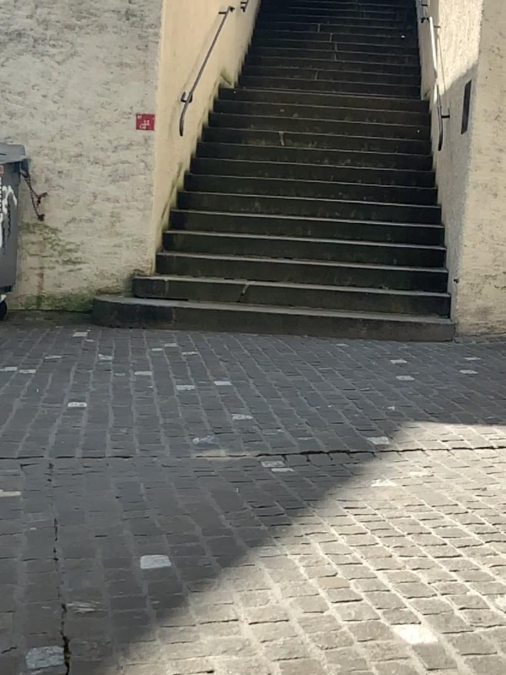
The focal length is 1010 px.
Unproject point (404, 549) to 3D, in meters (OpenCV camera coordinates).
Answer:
(0.45, 0.63, 2.99)

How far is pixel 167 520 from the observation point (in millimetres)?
3244

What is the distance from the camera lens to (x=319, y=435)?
179 inches

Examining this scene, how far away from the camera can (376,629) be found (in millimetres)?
2397

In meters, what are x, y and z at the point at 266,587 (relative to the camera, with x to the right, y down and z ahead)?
(0.04, 0.66, 2.66)

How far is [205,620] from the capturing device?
7.99 feet

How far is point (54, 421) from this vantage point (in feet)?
15.4

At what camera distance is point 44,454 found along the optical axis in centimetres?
410

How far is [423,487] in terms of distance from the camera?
369 cm

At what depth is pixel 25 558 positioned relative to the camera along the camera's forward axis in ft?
9.34

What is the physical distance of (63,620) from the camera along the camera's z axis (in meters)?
2.42
